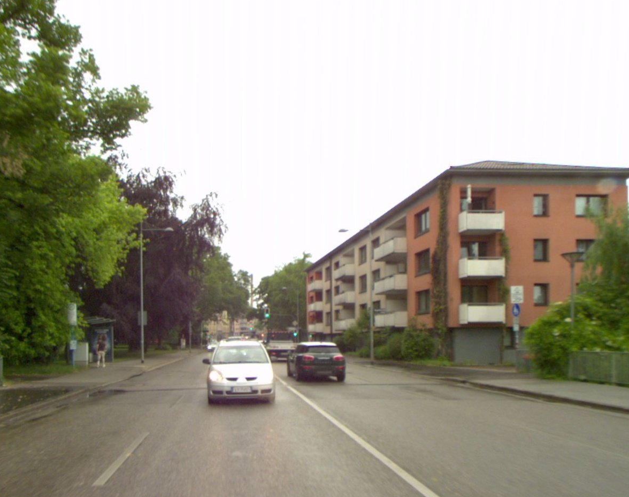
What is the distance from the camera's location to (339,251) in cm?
5756

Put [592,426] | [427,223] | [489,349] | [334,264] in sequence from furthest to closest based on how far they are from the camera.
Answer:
[334,264], [427,223], [489,349], [592,426]

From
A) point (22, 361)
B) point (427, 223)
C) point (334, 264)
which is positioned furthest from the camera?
point (334, 264)

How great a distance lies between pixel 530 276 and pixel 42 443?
30888 mm

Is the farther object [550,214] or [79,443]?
[550,214]

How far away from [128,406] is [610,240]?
18327mm

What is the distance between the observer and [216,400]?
1081 centimetres

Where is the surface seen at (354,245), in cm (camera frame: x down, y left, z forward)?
(-9, -368, 5201)

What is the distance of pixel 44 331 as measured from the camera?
21621 millimetres

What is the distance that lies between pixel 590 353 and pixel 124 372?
64.3 feet

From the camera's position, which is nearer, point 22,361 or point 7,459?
point 7,459

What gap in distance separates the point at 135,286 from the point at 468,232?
23872 mm

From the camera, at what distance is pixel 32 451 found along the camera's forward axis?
6610mm

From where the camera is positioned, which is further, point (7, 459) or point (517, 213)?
point (517, 213)

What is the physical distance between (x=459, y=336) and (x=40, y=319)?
24.1 metres

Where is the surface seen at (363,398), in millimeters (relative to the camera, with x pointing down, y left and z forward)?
(4175, -1320, 13500)

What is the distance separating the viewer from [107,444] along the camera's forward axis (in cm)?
703

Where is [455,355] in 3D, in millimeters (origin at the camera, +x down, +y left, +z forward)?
(6764, -8539, 31374)

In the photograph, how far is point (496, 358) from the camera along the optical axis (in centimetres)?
3173

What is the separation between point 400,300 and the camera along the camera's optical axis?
131 feet

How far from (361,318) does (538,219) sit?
1979cm

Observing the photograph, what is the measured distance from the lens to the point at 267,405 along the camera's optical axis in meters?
11.5

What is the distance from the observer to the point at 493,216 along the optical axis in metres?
31.9
